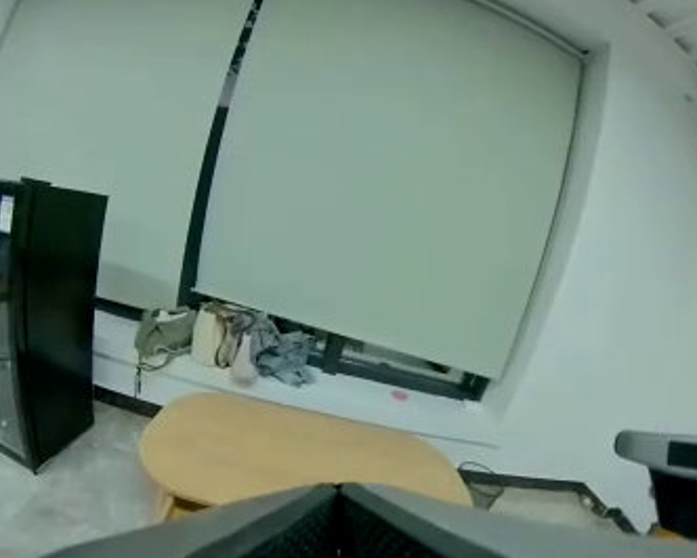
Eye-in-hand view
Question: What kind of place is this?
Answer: An indoor room with white walls

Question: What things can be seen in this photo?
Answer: A wooden table, a black cabinet or fridge, window blinds, bags, some crumpled cloth and parts of the gripper are in view.

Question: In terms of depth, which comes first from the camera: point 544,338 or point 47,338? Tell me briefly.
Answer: Point 47,338 is in front.

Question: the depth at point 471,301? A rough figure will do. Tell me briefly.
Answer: Roughly 1.6 m.

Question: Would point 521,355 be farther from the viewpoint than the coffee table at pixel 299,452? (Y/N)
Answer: Y

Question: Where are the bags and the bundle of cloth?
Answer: They are on the white window ledge, below the roller blinds.

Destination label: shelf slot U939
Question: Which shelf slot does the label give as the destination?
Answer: U939

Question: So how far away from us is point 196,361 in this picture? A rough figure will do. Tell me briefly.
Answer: I'd estimate 1.3 m.

